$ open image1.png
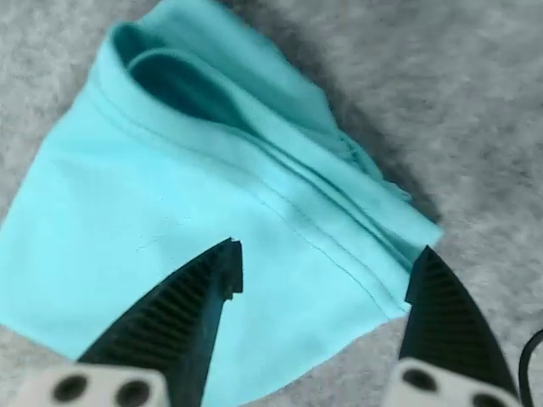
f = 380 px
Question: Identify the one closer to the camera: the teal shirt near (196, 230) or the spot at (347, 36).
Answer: spot at (347, 36)

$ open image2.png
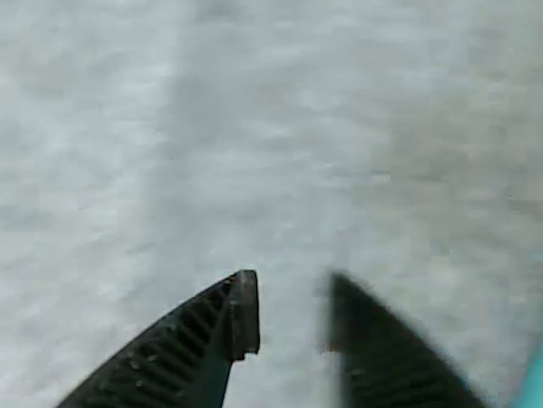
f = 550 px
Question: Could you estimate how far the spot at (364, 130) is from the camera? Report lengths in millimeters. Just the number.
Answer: 200

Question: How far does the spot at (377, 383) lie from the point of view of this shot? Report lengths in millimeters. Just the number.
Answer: 92

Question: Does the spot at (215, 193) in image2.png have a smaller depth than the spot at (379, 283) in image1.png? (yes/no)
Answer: No

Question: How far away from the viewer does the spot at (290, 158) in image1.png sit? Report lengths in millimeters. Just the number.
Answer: 150

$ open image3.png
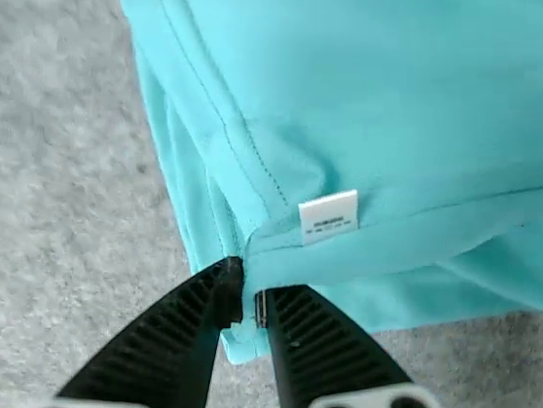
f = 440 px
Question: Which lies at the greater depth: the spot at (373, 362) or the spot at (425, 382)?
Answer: spot at (425, 382)

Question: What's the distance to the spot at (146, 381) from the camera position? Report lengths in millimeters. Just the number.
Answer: 84

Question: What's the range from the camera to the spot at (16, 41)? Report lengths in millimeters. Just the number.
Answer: 146

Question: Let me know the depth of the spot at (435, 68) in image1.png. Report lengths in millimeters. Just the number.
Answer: 135

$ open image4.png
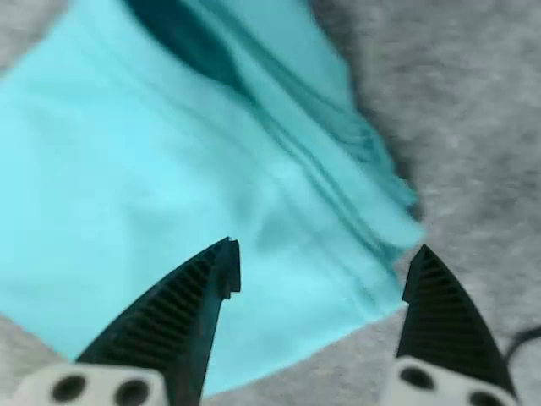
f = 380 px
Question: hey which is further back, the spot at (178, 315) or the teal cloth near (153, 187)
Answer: teal cloth near (153, 187)

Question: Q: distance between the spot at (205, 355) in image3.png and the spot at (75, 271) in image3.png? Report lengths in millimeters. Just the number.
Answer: 104

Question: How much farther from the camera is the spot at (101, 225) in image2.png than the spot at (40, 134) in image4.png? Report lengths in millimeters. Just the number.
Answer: 43

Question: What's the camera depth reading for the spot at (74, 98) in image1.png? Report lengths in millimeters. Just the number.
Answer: 165

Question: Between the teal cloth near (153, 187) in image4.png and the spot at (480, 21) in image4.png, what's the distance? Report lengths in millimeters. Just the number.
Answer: 131

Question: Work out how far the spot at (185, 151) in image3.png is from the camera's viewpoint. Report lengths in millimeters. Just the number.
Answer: 149

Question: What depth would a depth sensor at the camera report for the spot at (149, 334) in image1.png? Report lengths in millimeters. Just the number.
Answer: 88

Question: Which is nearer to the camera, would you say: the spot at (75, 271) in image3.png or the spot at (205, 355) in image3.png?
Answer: spot at (205, 355) in image3.png

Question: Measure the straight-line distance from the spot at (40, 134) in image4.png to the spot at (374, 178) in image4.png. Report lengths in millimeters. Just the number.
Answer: 134

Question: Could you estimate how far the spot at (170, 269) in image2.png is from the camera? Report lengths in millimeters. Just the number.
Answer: 203

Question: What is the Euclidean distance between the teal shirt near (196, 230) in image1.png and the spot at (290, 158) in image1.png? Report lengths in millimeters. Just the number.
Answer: 57

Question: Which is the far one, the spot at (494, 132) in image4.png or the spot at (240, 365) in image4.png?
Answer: spot at (240, 365) in image4.png

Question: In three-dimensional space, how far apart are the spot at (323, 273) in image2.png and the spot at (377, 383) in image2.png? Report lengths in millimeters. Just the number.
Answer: 113

